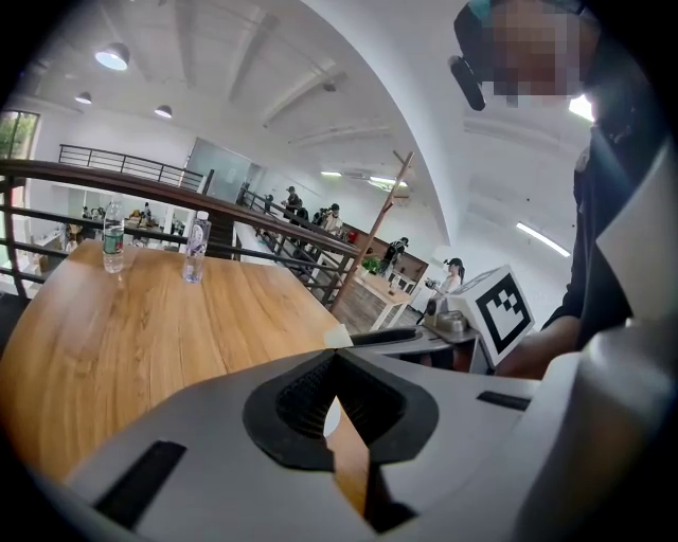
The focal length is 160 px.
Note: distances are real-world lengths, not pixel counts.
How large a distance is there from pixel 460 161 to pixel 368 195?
2936 millimetres

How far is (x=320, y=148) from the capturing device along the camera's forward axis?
409.3 cm

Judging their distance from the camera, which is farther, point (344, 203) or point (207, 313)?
point (344, 203)

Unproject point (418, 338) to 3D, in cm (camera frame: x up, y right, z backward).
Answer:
(-6.4, 7.9, -13.7)

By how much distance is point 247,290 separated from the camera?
0.543m

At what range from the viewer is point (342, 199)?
193.40 inches

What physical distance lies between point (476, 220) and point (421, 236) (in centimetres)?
144.9

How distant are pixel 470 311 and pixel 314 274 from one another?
1992 mm

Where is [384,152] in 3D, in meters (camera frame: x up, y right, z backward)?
(2.673, 1.085, -3.049)

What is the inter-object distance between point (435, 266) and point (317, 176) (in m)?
4.531

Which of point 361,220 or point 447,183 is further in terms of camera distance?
point 361,220

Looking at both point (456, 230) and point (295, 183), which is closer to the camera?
point (456, 230)

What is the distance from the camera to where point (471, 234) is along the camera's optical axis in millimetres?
3108

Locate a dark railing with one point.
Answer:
(160, 175)

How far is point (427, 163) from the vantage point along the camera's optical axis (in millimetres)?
1238

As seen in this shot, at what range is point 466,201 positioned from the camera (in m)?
2.785

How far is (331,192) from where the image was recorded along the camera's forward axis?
16.347ft

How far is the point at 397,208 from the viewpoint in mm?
4251
